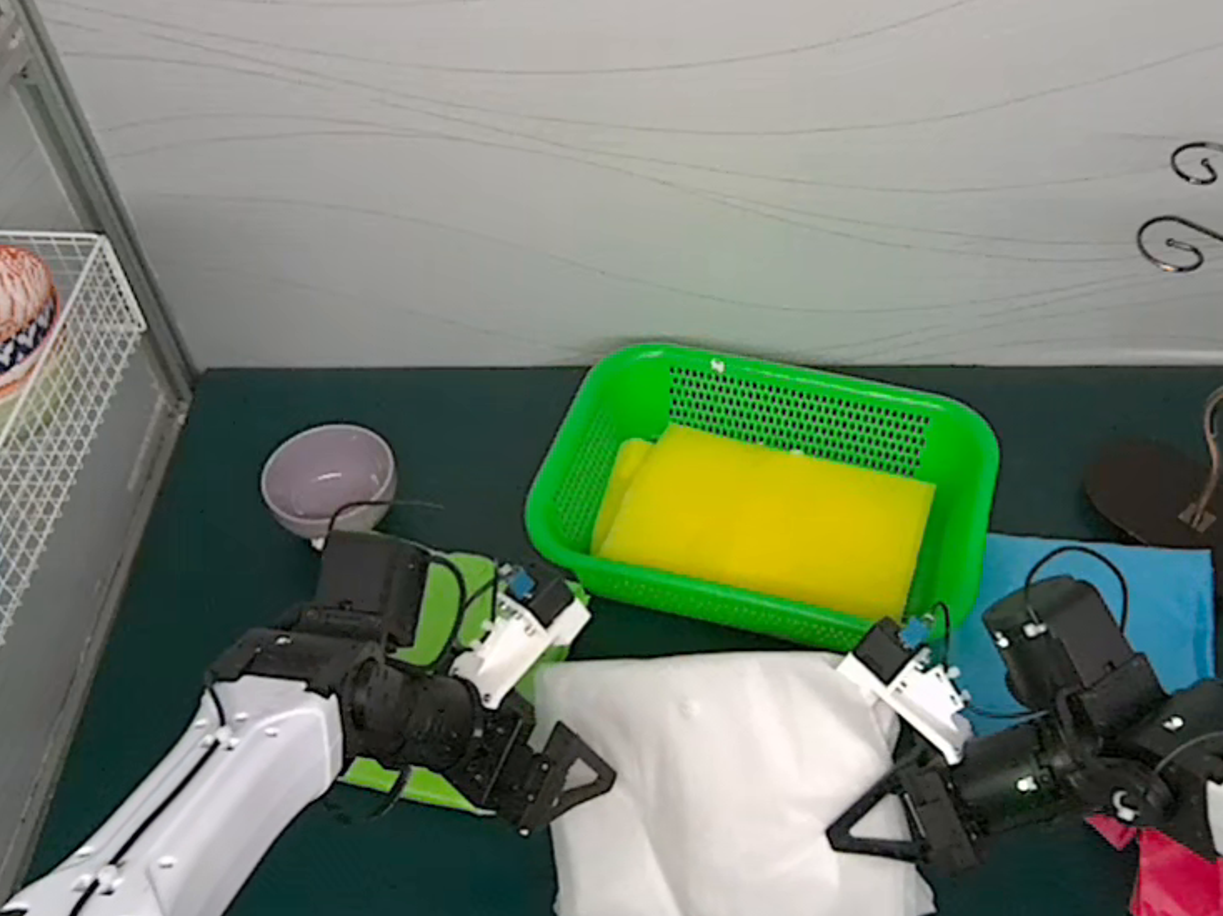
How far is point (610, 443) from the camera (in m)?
1.14
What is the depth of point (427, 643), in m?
0.75
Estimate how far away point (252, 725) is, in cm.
57.2
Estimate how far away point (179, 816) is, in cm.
50.9
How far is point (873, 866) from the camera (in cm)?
75.9
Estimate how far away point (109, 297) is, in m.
0.79
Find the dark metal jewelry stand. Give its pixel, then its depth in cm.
(1220, 525), 109.7 cm
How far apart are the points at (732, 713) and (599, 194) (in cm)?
55.0
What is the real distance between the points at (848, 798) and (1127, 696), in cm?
18.9
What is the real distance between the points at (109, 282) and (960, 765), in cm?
62.0
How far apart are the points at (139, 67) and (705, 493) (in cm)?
59.3
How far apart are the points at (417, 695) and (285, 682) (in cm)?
13.2
